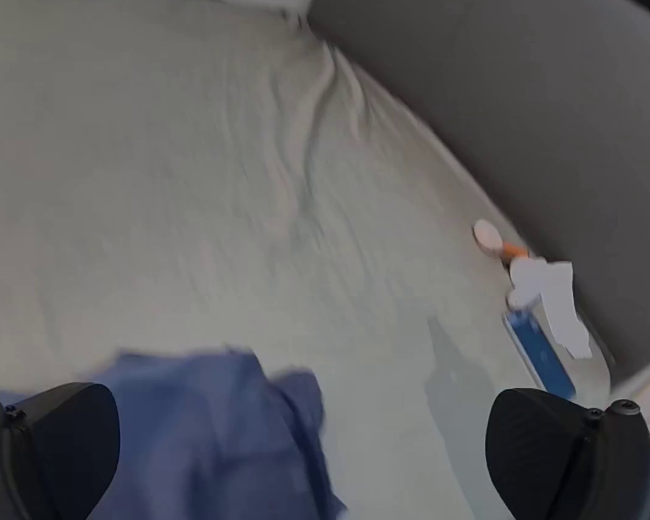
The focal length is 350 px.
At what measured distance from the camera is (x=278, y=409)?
9.10 inches

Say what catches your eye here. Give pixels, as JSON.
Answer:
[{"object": "shirt", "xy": [215, 477]}]

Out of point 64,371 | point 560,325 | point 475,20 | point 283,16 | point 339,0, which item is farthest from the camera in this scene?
point 283,16

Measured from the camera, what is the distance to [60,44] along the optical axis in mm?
401

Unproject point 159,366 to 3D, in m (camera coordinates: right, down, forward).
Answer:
(-0.113, 0.077, 0.217)

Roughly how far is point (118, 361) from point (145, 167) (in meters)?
0.21

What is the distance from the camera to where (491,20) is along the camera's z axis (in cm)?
55.8

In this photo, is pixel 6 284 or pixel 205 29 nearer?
pixel 6 284

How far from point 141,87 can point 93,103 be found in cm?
8.9

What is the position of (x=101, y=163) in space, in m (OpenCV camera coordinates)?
(-0.234, -0.096, 0.303)

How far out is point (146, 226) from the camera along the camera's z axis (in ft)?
0.94

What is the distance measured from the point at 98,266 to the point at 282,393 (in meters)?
0.18

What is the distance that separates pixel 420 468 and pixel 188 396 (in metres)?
0.20

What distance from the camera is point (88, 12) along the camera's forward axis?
0.52m

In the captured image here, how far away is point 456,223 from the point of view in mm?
543

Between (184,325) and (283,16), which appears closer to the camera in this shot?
(184,325)

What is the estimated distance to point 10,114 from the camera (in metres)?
0.27

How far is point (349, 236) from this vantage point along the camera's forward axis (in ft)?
1.32
